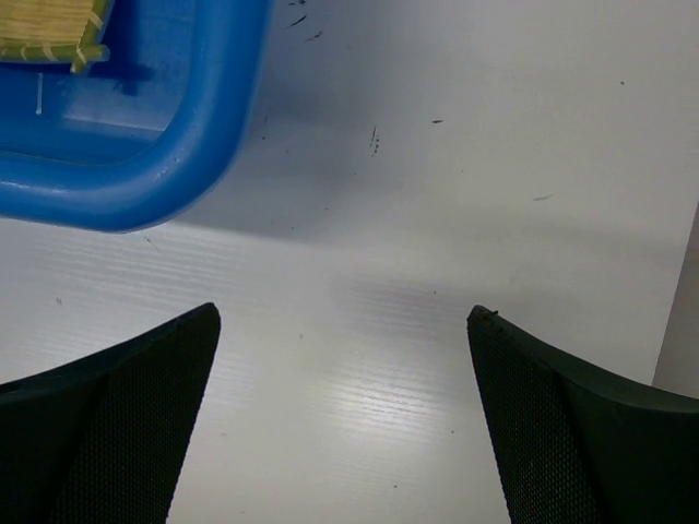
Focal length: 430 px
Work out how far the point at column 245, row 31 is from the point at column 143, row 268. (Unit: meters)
0.196 meters
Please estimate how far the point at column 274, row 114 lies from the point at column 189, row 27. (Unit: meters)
0.072 meters
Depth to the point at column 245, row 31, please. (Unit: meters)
0.133 meters
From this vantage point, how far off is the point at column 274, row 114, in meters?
0.273 meters
